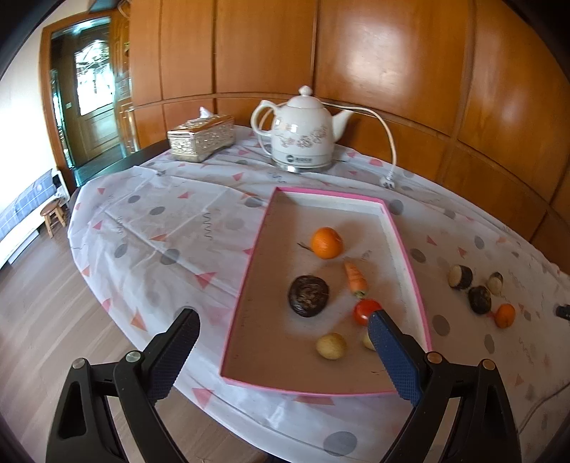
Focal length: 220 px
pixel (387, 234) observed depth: 30.8 centimeters
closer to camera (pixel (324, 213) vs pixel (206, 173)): Pixel (324, 213)
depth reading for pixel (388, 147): 47.7 centimeters
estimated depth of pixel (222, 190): 39.4 centimeters
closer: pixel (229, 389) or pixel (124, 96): Pixel (229, 389)
